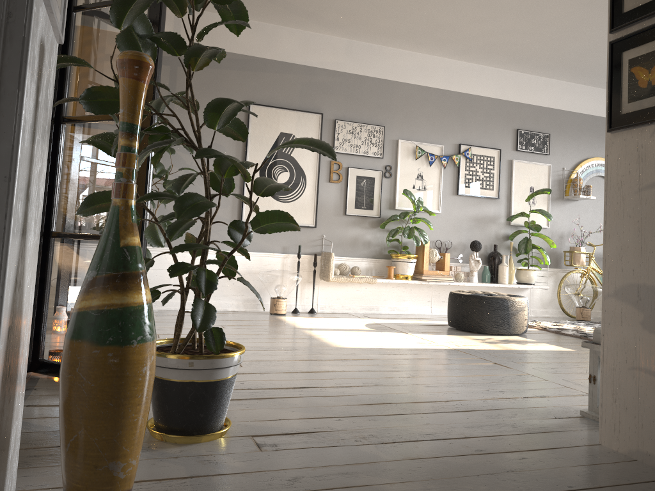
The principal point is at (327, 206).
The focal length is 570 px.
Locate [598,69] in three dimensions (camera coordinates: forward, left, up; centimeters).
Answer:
(676, -323, 164)

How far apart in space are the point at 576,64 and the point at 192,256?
19.6 ft

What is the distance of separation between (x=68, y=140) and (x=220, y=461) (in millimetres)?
1732

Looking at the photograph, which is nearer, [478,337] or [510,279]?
[478,337]

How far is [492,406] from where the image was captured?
2554 millimetres

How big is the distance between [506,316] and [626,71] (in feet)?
10.6

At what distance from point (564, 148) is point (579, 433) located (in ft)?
18.5

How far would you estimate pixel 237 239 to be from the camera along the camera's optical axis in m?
2.10

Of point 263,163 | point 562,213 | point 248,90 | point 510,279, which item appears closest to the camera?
point 263,163

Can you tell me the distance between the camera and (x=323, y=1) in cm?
535

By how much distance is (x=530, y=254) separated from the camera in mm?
6956

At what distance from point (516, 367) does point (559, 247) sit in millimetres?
4003

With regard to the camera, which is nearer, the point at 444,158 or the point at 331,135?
the point at 331,135

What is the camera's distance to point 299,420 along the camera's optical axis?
7.16 ft

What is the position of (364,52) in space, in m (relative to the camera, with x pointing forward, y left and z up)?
(6.32, -0.42, 1.73)

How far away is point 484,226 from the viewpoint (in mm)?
6749

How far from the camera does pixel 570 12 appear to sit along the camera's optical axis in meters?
5.27

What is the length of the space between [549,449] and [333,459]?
81cm

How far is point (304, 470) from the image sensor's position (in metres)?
1.69

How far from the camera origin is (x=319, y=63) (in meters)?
6.13

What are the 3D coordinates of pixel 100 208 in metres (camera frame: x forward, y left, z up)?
(2.18, 0.87, -0.01)

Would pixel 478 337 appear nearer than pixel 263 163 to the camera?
No

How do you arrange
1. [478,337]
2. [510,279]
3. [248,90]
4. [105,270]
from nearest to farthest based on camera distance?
[105,270]
[478,337]
[248,90]
[510,279]
